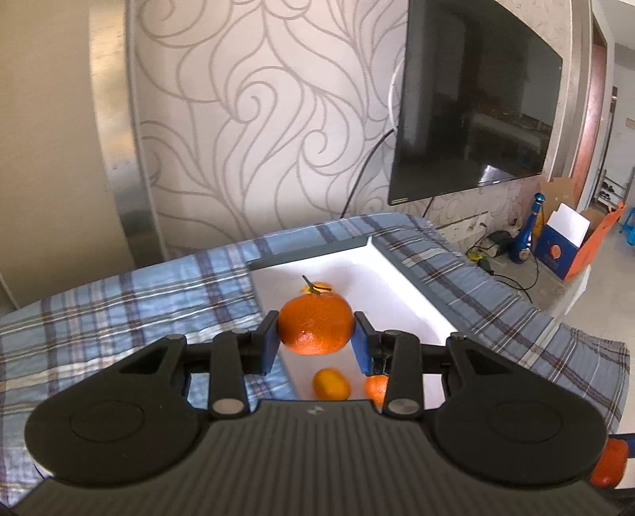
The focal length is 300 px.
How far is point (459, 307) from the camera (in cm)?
33.9
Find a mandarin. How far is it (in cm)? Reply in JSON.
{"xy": [316, 326], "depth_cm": 12.7}
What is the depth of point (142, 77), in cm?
33.2
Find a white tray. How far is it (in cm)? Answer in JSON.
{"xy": [409, 294], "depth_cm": 33.7}
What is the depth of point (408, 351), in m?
0.090
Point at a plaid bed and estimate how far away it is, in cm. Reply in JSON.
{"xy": [119, 302], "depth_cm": 29.5}
